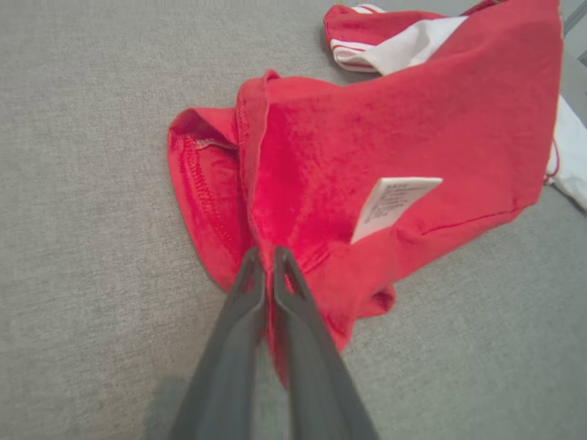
please estimate depth for the spot at pixel (10,59)
(in centimeters) The spot at pixel (10,59) has a depth from the camera of 15.7 centimetres.
how far apart the spot at pixel (13,396) and the spot at pixel (262,190)
(in centimeters) The 3D distance between the spot at pixel (13,396) and the spot at pixel (262,190) comes to 11.8 centimetres.
Would you say the spot at pixel (207,58) or the spot at pixel (13,396) is farther from the camera? Of the spot at pixel (207,58) and the spot at pixel (13,396), the more distant from the viewpoint is the spot at pixel (207,58).
What's the range from the camera to the spot at pixel (582,71)? (in centimeters) Along the camera's viewing axis, the spot at pixel (582,71) is 45.4 centimetres out.
